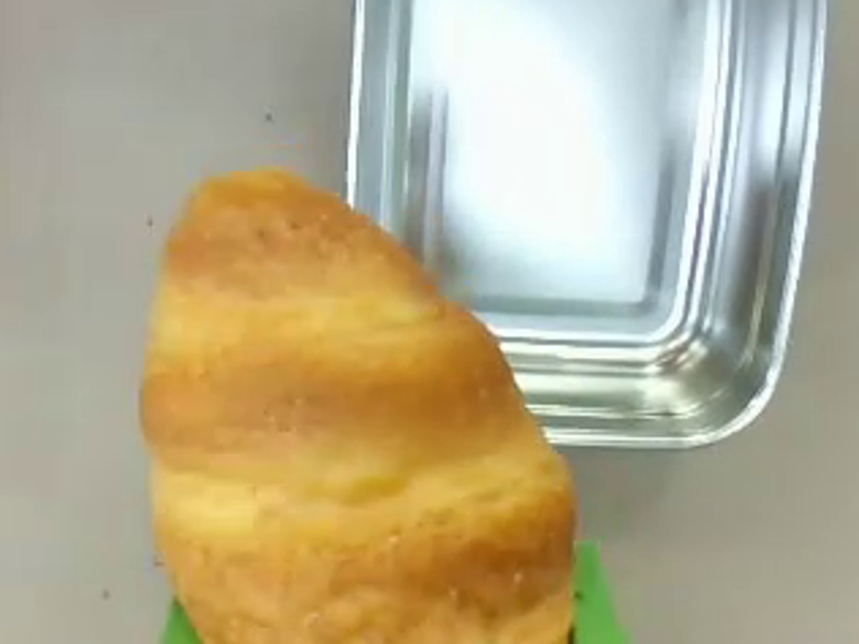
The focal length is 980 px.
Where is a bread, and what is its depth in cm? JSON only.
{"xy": [360, 487], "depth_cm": 11.0}
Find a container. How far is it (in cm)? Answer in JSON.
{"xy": [591, 52], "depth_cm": 29.4}
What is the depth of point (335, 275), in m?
0.12
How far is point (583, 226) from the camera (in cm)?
31.1
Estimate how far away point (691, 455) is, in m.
0.33
